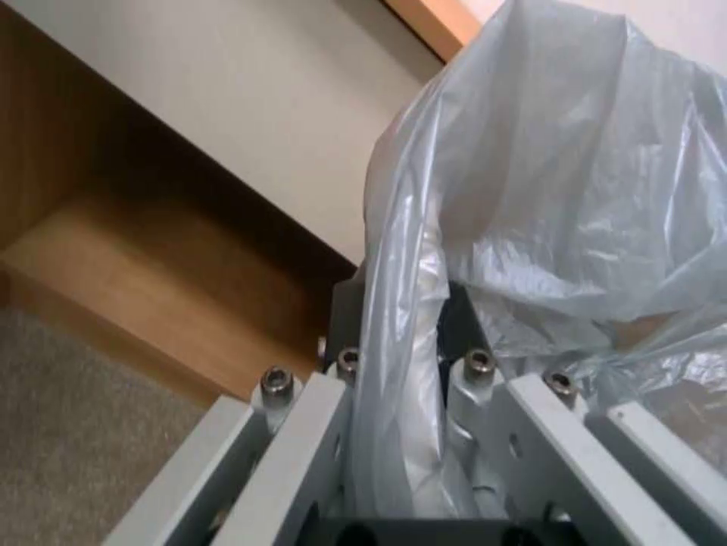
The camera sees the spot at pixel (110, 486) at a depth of 0.374m.
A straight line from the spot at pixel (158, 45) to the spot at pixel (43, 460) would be 0.323m long.
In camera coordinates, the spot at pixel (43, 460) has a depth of 0.356m.
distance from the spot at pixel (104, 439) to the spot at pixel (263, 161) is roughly 0.299m
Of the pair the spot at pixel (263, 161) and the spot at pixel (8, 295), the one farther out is the spot at pixel (8, 295).
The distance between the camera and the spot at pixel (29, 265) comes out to 0.376m.
